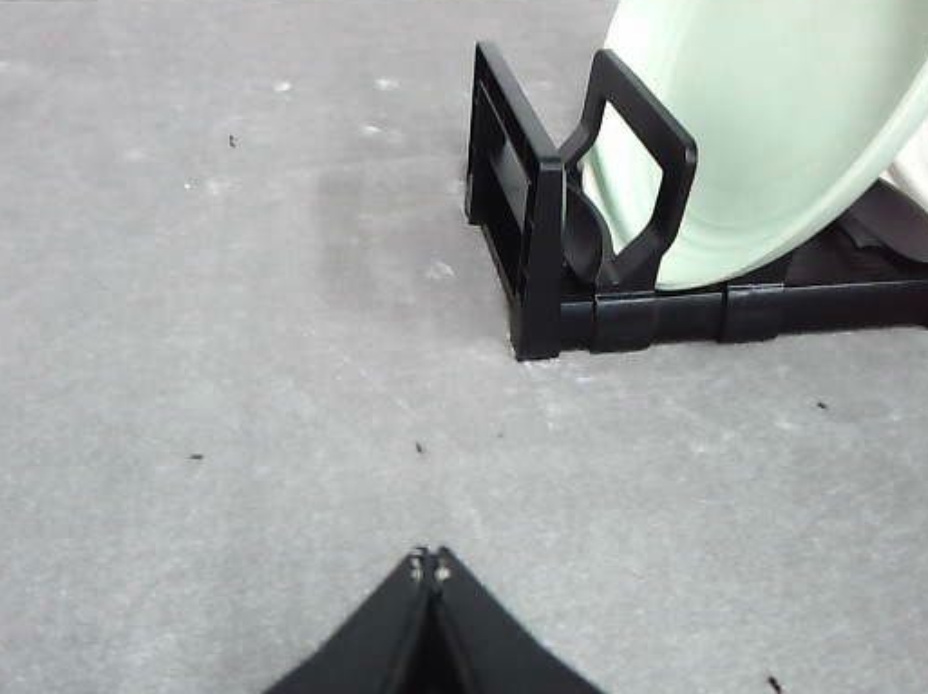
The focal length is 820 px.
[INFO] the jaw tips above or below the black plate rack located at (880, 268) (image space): below
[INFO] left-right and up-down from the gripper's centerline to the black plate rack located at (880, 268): 183 millimetres to the right, 8 millimetres up
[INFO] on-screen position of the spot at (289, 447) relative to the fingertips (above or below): above
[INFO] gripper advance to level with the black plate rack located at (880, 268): 220 millimetres
